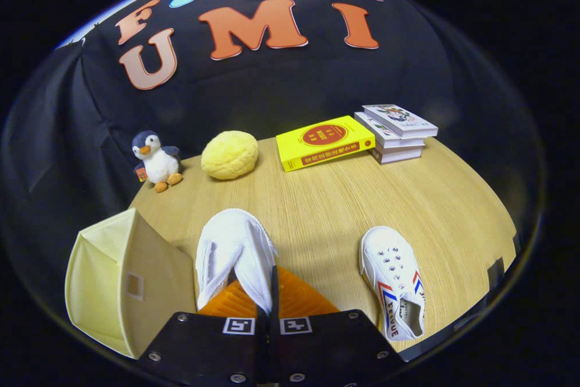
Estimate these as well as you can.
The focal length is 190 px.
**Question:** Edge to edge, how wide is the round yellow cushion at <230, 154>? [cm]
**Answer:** roughly 15.6 cm

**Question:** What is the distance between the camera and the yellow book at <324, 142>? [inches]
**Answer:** roughly 18.7 in

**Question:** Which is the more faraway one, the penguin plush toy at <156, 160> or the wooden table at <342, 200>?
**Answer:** the penguin plush toy

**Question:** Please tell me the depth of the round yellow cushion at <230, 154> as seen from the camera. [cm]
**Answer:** roughly 46.4 cm

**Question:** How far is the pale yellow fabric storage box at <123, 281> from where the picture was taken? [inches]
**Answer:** roughly 5.3 in

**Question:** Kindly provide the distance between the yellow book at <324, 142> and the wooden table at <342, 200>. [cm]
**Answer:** roughly 19.7 cm

